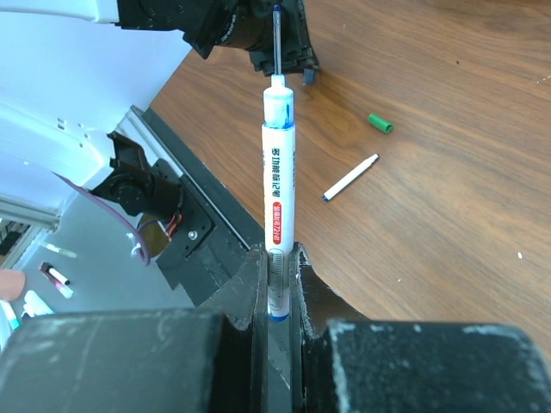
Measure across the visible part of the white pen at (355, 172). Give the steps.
Physical size ≈ 8.3 cm
Opposite edges: (323, 199), (377, 155)
Size in pixels = √((377 − 323)² + (199 − 155)²) = 70 px
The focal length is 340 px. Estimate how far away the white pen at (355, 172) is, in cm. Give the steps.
Distance from the camera = focal length × physical size / size in pixels = 340 × 8.3 / 70 = 40.3 cm
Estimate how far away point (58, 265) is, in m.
0.670
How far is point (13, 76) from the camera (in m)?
0.567
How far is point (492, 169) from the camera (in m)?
0.342
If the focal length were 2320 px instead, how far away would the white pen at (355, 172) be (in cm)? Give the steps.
Distance from the camera = focal length × physical size / size in pixels = 2320 × 8.3 / 70 = 275.1 cm
